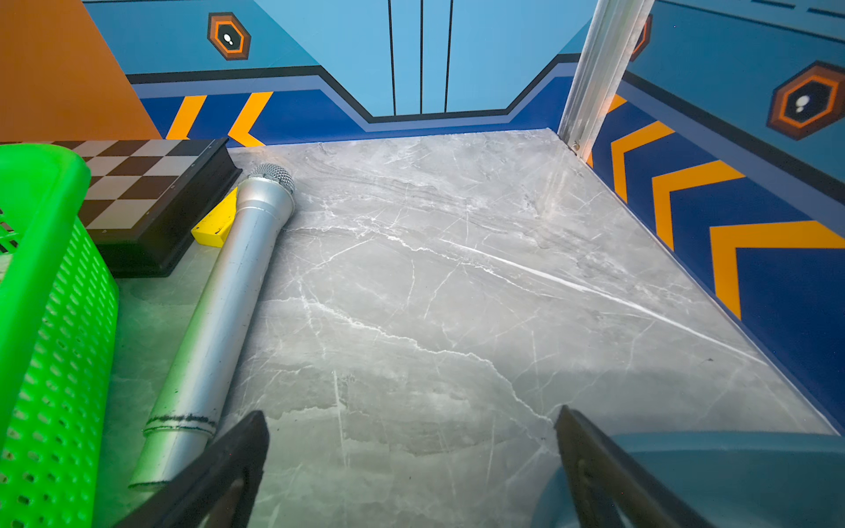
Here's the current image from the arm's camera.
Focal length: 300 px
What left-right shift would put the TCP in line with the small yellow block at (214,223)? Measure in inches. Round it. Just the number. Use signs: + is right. -7
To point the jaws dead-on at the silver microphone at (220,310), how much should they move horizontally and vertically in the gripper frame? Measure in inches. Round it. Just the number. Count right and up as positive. -5, -1
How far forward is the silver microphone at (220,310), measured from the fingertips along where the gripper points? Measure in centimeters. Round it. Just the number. 9
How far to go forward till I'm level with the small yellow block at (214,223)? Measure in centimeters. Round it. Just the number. 19
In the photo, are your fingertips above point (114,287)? no
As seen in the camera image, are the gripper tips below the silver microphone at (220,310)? yes
